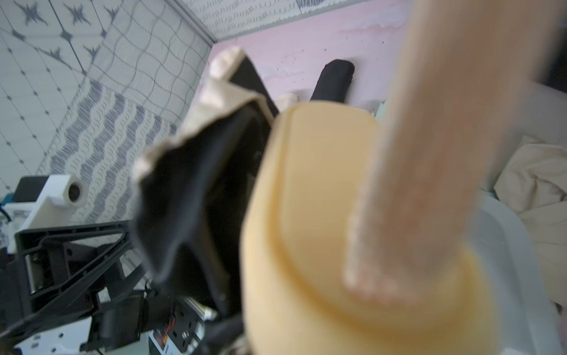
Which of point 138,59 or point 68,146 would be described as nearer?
point 68,146

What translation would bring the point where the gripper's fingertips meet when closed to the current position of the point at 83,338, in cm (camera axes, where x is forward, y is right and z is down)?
(24.1, -33.6, 21.1)

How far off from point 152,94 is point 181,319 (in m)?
0.615

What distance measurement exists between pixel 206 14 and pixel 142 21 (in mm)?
195

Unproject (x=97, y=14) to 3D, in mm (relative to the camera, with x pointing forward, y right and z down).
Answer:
(520, -484, -389)

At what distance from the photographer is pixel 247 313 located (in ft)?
0.185

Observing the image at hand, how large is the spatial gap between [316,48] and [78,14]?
598mm

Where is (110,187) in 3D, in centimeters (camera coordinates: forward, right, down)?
(59.5, -51.1, 3.9)

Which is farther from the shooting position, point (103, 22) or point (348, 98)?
point (103, 22)

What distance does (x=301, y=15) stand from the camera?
54.6 cm

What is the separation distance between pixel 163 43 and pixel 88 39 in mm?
197

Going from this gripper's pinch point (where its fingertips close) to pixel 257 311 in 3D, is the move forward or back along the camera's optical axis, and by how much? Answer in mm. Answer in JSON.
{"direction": "back", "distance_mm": 44}

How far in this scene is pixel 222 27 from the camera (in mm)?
698

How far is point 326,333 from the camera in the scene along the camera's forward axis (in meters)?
0.047

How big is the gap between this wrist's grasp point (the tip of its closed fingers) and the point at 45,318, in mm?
186

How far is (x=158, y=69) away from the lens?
0.653m

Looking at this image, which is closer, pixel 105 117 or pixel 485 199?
pixel 485 199

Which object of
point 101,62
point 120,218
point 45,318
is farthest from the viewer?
point 120,218

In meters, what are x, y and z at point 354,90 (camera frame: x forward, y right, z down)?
(0.387, 0.144, -0.151)

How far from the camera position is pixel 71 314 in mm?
172

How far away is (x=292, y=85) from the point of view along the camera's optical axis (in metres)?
0.476

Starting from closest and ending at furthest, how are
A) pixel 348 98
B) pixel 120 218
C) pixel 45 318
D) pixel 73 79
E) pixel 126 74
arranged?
pixel 45 318, pixel 348 98, pixel 73 79, pixel 126 74, pixel 120 218

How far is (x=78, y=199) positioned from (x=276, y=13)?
24.42 inches

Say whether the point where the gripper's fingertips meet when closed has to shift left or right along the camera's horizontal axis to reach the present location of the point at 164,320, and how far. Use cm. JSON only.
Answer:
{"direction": "left", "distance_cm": 26.0}

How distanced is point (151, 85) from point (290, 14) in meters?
0.481

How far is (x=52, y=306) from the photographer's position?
14.6 centimetres

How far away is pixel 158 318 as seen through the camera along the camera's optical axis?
0.431 meters
